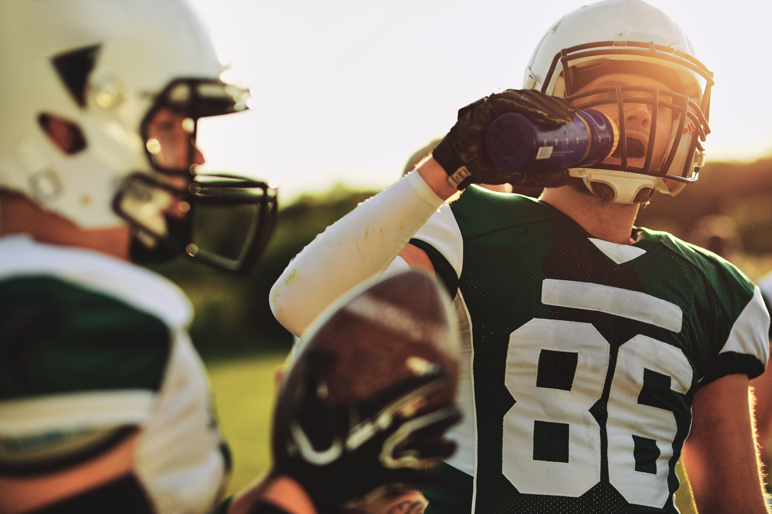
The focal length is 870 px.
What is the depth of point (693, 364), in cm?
132.2
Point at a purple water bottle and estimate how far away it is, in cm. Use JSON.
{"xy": [550, 143], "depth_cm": 109.7}
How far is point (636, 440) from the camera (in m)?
1.271
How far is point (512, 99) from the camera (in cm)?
111.3
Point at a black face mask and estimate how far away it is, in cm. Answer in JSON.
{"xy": [191, 195], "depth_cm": 96.7}
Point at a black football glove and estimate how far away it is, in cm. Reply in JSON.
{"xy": [475, 131], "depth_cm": 111.7}
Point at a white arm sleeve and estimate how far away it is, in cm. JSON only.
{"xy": [351, 251], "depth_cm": 110.5}
